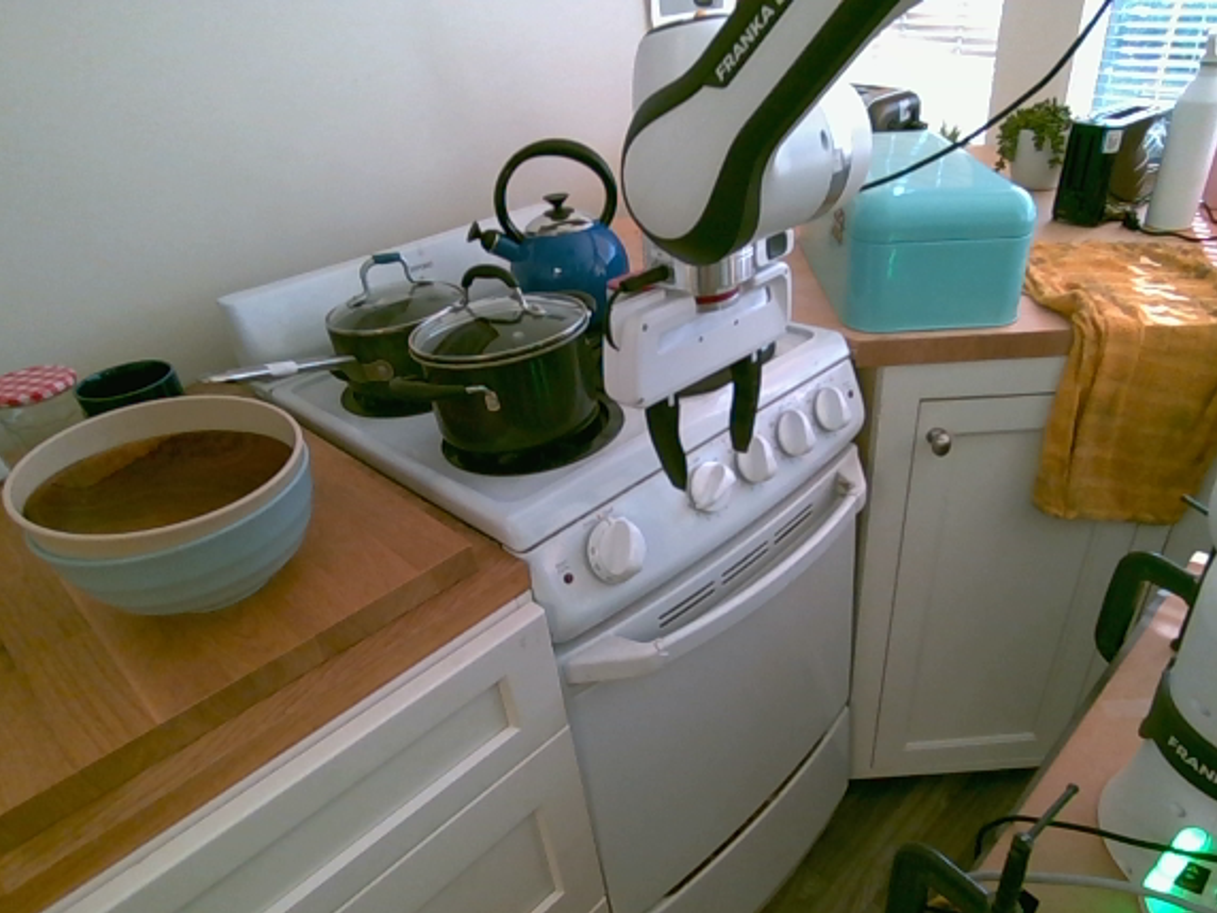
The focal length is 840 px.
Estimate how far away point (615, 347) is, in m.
0.632
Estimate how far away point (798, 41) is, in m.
0.414
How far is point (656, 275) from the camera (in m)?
0.631
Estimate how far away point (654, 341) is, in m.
0.635
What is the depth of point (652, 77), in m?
0.569
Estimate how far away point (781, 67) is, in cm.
42.4
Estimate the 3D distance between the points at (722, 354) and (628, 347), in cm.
10.5
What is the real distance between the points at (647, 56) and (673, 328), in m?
0.186
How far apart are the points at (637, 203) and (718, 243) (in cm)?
5.5
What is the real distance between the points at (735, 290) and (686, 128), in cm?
20.3
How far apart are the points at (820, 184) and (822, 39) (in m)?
0.125
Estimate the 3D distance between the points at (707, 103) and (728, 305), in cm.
23.8
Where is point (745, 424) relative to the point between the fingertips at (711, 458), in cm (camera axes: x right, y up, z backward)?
3.1, 3.1, -0.6
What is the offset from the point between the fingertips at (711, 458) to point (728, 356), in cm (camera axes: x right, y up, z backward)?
1.1, 8.2, 6.0
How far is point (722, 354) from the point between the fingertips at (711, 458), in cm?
10.6
